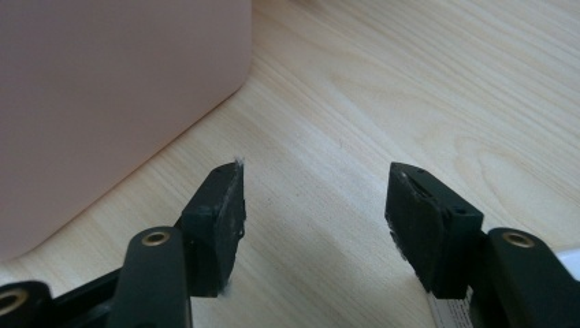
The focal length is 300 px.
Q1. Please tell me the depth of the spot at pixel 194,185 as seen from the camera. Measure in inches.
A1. About 5.4 inches

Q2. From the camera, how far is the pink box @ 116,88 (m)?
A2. About 0.098 meters

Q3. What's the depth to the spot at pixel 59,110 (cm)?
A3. About 8.7 centimeters

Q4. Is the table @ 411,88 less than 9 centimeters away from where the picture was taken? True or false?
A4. False

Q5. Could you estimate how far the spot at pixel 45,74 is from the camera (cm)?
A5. About 7.8 centimeters

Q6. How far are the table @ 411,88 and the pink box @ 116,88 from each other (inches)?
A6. About 5.8 inches

